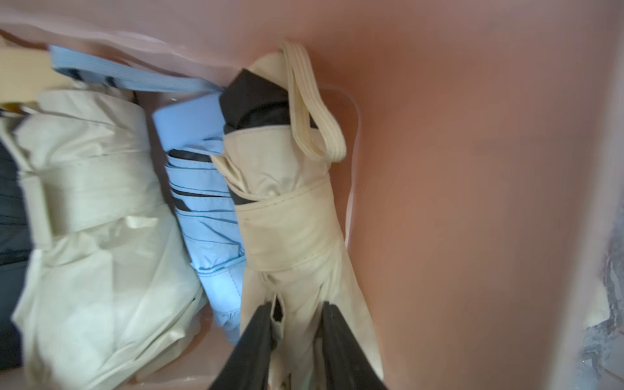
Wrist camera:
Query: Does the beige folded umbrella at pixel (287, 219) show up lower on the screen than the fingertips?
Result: No.
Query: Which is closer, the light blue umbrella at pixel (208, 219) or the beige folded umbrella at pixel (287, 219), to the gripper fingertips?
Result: The beige folded umbrella.
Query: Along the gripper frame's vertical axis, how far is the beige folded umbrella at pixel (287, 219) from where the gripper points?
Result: Up 3.9 cm.
